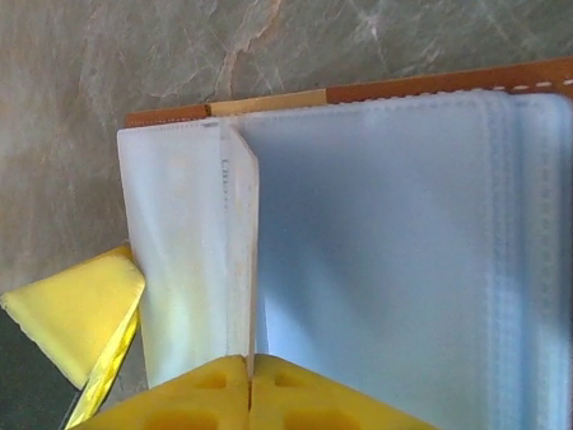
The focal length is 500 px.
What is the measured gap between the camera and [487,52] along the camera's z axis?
0.248ft

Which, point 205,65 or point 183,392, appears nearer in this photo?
point 183,392

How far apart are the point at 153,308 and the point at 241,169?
0.242 feet

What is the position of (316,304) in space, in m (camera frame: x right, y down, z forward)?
(0.006, 0.019, 0.105)

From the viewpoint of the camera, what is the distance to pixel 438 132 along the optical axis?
0.076 meters

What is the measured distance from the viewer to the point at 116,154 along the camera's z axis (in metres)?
0.198

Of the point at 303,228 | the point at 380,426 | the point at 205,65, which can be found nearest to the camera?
the point at 380,426

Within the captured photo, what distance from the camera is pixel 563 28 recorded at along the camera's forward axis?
67mm

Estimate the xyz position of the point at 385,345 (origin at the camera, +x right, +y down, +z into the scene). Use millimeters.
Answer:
(18, 24, 93)

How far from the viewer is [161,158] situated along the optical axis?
0.143 metres

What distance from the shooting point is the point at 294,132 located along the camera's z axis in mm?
101

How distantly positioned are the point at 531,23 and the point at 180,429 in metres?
0.076

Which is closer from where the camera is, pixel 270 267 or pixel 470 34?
pixel 470 34

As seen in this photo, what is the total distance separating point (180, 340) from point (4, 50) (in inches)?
11.43

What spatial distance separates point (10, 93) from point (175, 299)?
272 mm

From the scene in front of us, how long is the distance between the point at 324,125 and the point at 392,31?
0.020 m

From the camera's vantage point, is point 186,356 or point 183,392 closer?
point 183,392

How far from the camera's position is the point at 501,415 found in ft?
0.252

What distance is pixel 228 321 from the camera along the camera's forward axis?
0.131 meters

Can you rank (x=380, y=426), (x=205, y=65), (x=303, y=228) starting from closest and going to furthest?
(x=380, y=426), (x=303, y=228), (x=205, y=65)

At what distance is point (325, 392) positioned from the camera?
0.077 meters

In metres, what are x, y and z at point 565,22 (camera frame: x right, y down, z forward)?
(0.037, -0.026, 0.067)

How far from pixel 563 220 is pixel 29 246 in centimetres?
36.8
